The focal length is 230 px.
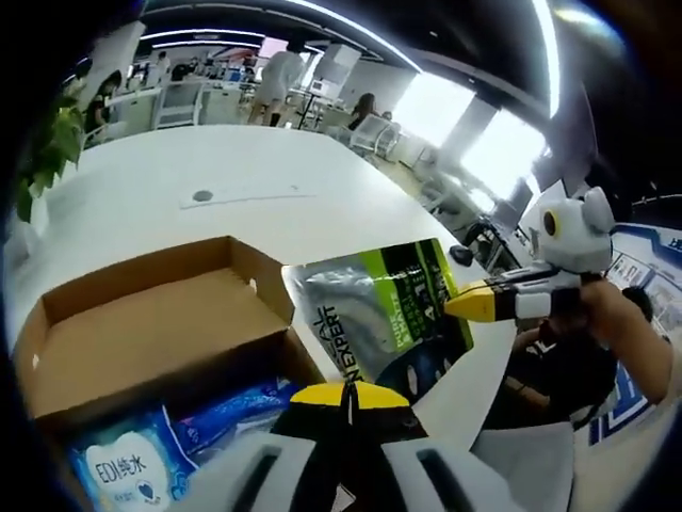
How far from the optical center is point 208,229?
0.293m

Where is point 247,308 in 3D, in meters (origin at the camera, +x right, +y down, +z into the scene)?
(-0.088, 0.026, 0.174)

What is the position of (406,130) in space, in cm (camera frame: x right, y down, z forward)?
(114.7, -310.8, 389.1)

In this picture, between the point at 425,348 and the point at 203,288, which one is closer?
the point at 425,348

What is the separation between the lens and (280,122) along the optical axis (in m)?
2.957

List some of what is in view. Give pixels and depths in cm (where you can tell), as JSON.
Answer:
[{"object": "blue wipes pack", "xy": [119, 466]}, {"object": "open cardboard shoe box", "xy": [149, 320]}, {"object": "soft pouch", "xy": [375, 318], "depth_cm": 15.0}]

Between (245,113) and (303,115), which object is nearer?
(245,113)

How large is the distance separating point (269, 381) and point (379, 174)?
83.8 cm

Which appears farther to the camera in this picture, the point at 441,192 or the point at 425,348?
the point at 441,192

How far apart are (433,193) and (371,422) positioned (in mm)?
2543

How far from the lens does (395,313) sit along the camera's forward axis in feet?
0.533

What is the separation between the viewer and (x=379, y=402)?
0.269ft

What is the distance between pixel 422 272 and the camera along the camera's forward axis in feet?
0.615

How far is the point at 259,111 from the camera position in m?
2.018

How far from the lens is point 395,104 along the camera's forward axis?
3788 millimetres

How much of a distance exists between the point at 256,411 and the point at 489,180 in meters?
4.495

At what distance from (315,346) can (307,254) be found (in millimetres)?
155

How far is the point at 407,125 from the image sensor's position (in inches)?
151.49
